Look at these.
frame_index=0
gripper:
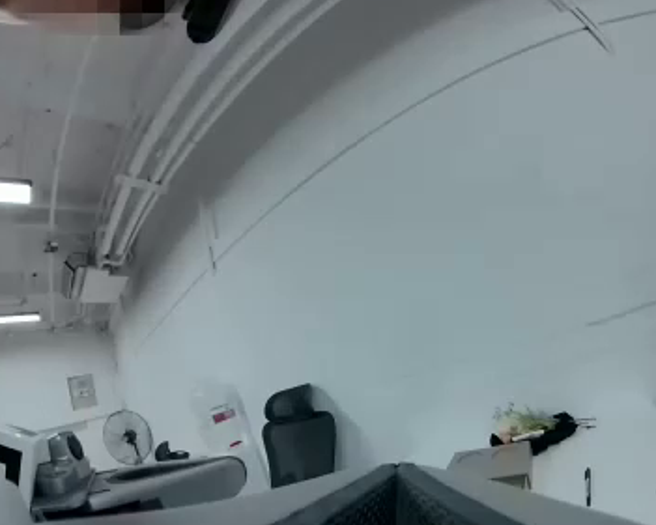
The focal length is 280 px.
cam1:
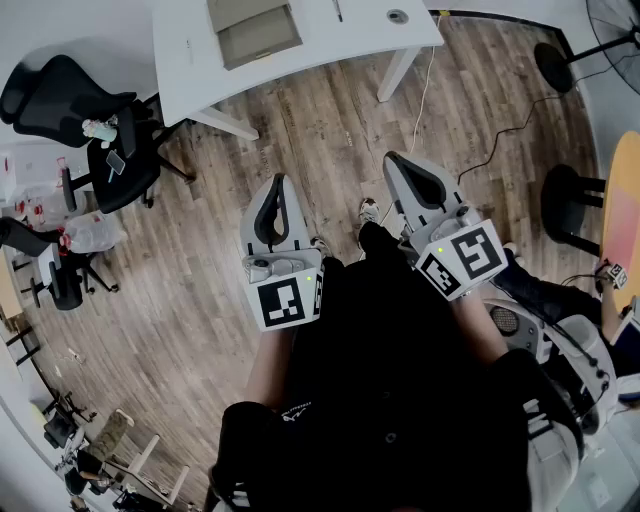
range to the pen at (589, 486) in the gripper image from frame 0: 30.9 centimeters.
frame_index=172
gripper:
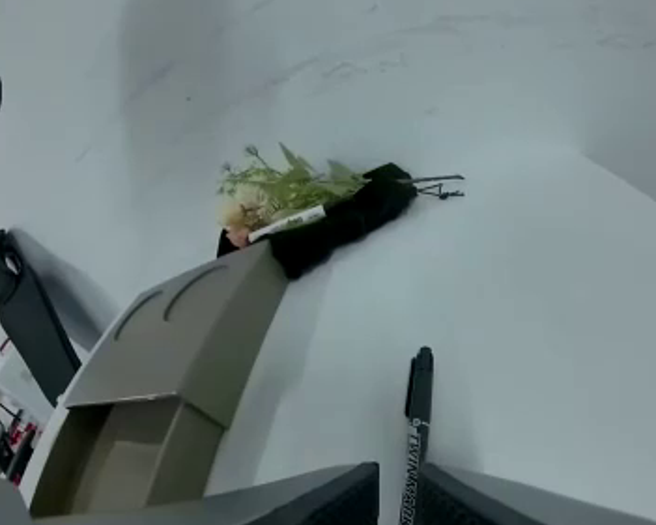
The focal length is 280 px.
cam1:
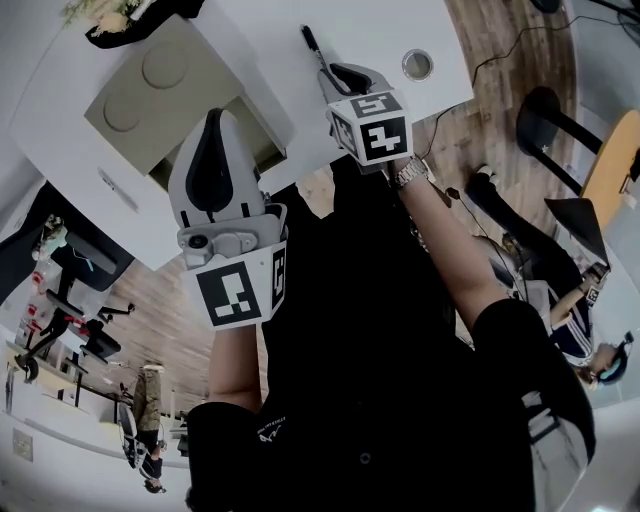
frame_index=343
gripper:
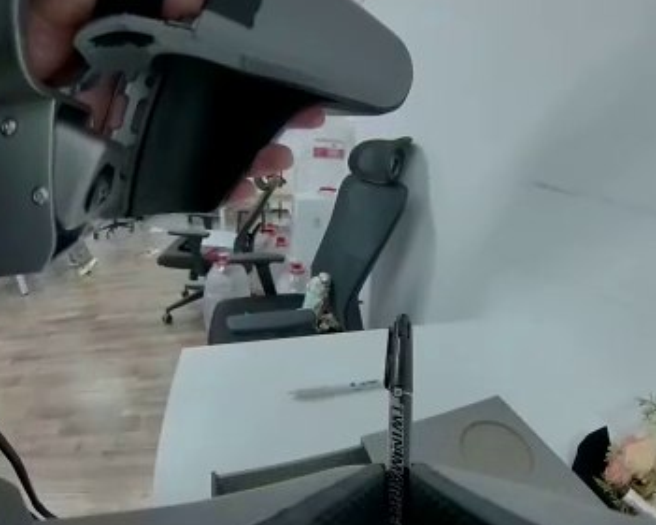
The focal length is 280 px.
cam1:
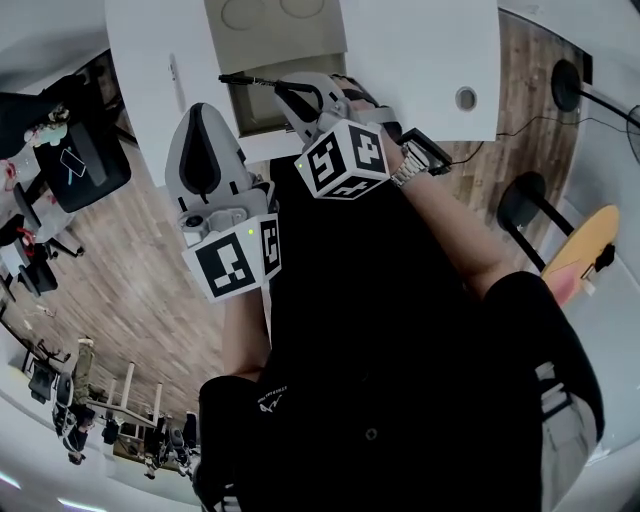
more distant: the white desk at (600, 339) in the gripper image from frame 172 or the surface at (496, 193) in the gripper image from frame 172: The surface at (496, 193) in the gripper image from frame 172.
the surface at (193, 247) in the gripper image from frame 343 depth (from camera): 171.3 centimeters.
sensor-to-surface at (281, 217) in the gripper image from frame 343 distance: 445.8 centimeters.
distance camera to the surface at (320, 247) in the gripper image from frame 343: 128.5 centimeters.
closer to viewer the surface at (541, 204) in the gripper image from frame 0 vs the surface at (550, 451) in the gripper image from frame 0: The surface at (550, 451) in the gripper image from frame 0.
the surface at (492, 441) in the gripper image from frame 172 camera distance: 10.6 centimeters.
